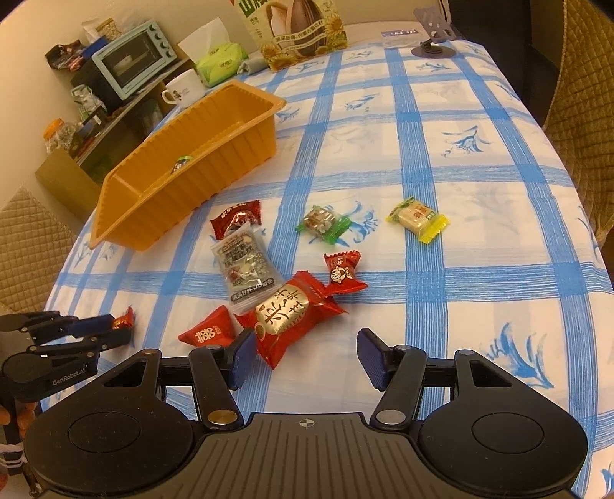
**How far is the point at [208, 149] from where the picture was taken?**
about 260 millimeters

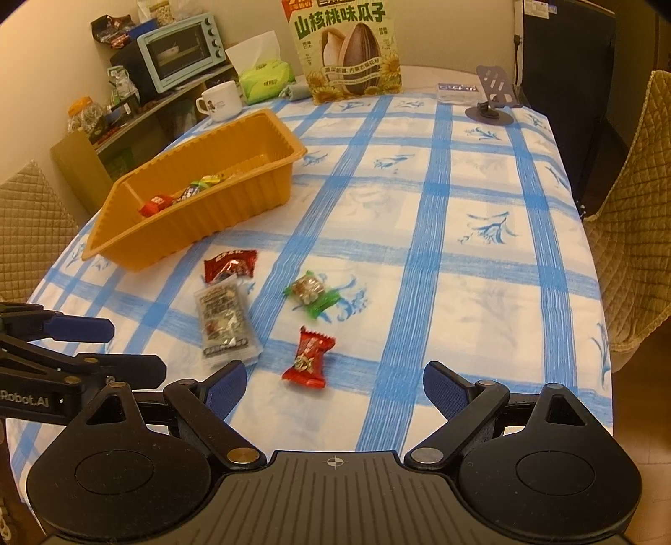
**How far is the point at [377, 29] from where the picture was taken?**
about 430 millimeters

